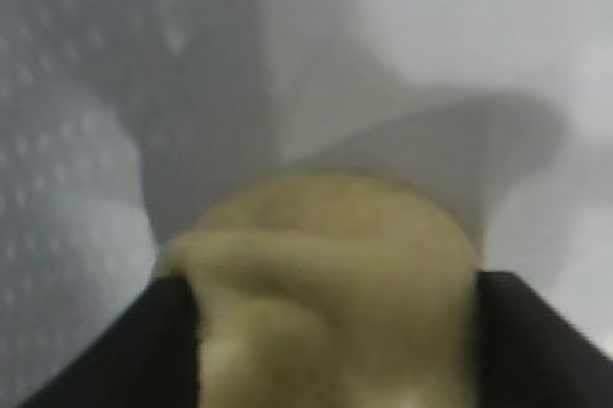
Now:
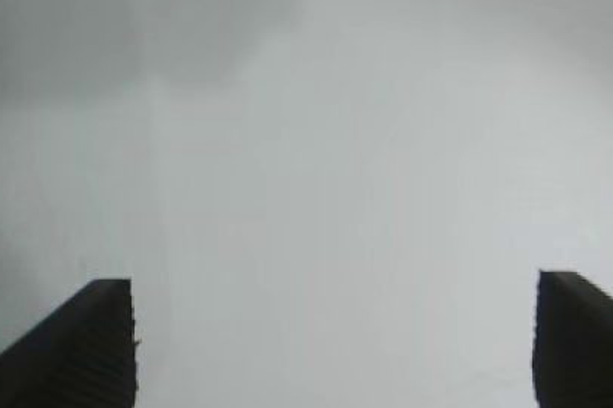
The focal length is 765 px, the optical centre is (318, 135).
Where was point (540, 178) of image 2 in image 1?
out of view
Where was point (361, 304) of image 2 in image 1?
out of view
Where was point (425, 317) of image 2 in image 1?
out of view
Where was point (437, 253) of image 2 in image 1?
out of view
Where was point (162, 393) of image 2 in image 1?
out of view
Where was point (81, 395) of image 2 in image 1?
on the gripper
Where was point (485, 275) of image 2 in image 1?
out of view
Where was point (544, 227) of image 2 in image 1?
out of view
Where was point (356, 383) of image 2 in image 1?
out of view
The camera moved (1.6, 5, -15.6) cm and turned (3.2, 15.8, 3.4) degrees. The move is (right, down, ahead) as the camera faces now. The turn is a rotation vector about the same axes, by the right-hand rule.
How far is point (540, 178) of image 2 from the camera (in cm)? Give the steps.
Match in image 1: out of view, so can't triangulate
Depth ~ 32.6 cm
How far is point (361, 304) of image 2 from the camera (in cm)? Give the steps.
Match in image 1: out of view, so can't triangulate
Depth ~ 33.3 cm
